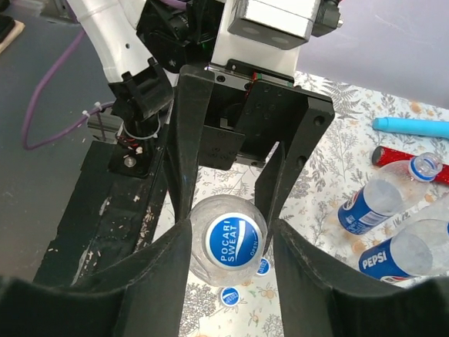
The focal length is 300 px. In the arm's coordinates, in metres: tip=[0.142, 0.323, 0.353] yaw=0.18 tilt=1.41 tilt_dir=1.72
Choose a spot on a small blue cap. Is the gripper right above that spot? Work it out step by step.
Small blue cap: at (229, 295)
Going straight down, the gripper lands at: (232, 226)
Error right in the picture ≈ 0.051 m
Error up in the picture ≈ 0.027 m (as if seen from straight overhead; perspective puts the point's pixel below the landing spot)
Picture right, in the arm's axes = (cos(yaw), sin(yaw)) = (cos(0.18), sin(0.18)) = (0.984, 0.179)
Picture up, in the arm's axes = (-sin(yaw), cos(yaw)) = (-0.179, 0.984)
Move = error right × picture right + error up × picture up = 0.051 × (0.984, 0.179) + 0.027 × (-0.179, 0.984) = (0.045, 0.036) m
Target = tip + move = (0.142, 0.323) + (0.045, 0.036) = (0.187, 0.359) m
Distance to move = √(0.045² + 0.036²) = 0.058 m
Lined up (within 0.02 m)? 0.058 ≥ 0.02, so no
